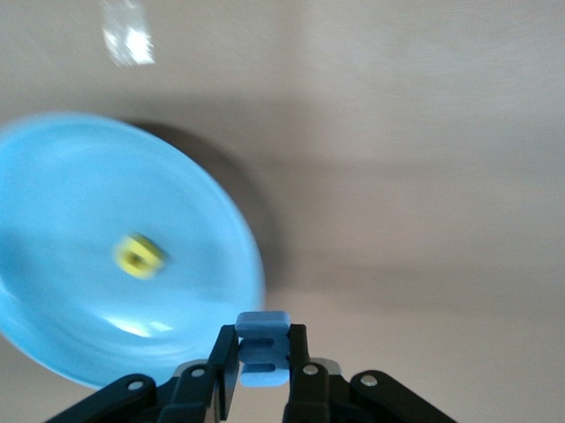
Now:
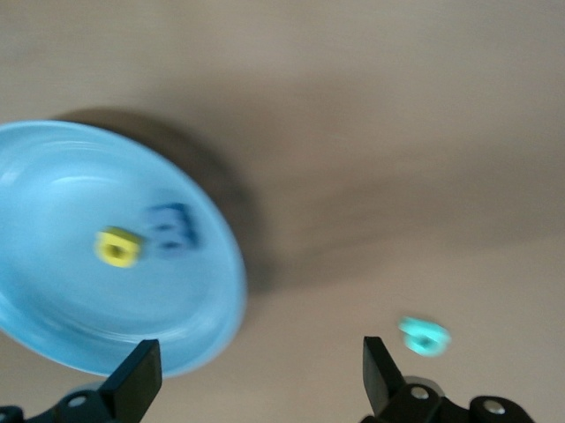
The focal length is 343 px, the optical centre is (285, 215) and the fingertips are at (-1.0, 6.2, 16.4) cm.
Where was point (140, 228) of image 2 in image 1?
[171, 249]
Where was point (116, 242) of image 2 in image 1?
[139, 252]
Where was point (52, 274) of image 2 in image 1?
[55, 259]
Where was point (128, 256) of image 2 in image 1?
[145, 268]
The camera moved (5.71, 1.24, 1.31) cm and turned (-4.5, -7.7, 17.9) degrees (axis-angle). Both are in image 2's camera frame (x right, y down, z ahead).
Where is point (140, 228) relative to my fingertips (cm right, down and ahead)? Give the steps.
Same point in image 1: (171, 249)
Lens distortion: small
Corrected for the turn = (171, 249) rotated by (4.5, 7.7, -17.9) degrees = (231, 247)
Disparity in x = 231 − 140 = 91 px
Pixels from centre = 231 − 285 = -54 px
Depth = (focal length × move right − pixels from centre × move ahead) / disparity = (343 × 5.71 − (-54) × 1.31) / 91 = (1958.53 − (-70.74)) / 91 = 2029.27 / 91 = 22.3 cm
Right of the camera = (x − centre x) × depth / focal length = (140 − 285) × 22.3 / 343 = -9.4 cm
Down from the camera = (y − centre y) × depth / focal length = (228 − 215) × 22.3 / 343 = 0.8 cm
From the fingertips = (right, down, depth) − fingertips = (-9.4, 0.8, 22.3) − (-1.0, 6.2, 16.4) = (-8.4, -5.4, 5.9) cm
Is that point where the fingertips would close? no
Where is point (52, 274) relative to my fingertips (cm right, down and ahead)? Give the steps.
Same point in image 1: (55, 259)
Lens distortion: small
Corrected for the turn = (55, 259) rotated by (4.5, 7.7, -17.9) degrees = (136, 286)
Disparity in x = 136 − 52 = 84 px
Pixels from centre = 136 − 285 = -149 px
Depth = (focal length × move right − pixels from centre × move ahead) / disparity = (343 × 5.71 − (-149) × 1.31) / 84 = (1958.53 − (-195.19)) / 84 = 2153.72 / 84 = 25.6 cm
Right of the camera ≈ -17.5 cm
Down from the camera ≈ 4.5 cm
From the fingertips = (right, down, depth) − fingertips = (-17.5, 4.5, 25.6) − (-1.0, 6.2, 16.4) = (-16.5, -1.7, 9.2) cm
Is that point where the fingertips would close? no
